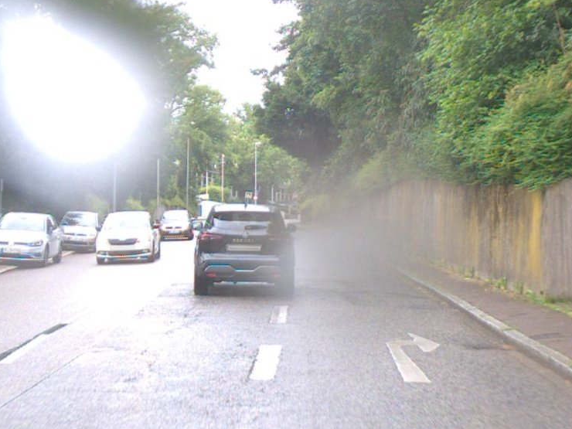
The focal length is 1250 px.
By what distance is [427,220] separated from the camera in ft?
122

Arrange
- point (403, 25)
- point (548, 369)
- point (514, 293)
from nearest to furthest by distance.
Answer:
point (548, 369), point (514, 293), point (403, 25)

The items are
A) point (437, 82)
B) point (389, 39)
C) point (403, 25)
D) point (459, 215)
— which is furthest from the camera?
point (389, 39)

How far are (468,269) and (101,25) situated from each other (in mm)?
49245

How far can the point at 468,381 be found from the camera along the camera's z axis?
11.4 m

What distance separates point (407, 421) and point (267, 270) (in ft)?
41.2

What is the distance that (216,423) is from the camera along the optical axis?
897 centimetres

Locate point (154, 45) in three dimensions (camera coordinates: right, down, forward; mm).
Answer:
(-8187, -9999, 77453)

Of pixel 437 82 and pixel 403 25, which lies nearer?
pixel 437 82

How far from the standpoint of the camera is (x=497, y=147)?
21.4 meters

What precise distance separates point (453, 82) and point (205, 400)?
58.4 feet

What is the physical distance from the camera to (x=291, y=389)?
1056cm

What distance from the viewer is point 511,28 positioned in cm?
2300

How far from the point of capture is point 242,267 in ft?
71.0

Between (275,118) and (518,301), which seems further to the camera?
(275,118)

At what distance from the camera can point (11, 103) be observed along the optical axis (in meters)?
48.1

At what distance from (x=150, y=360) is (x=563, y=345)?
451 cm

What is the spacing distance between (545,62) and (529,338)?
9.10 meters

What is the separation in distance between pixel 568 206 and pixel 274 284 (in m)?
5.38

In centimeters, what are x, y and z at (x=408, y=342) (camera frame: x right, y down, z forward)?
(146, 145, 1481)

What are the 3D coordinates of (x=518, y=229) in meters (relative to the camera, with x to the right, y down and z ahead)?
(4.14, 0.25, 22.14)

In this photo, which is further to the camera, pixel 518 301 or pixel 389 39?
pixel 389 39

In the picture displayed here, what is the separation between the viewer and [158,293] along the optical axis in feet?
74.5
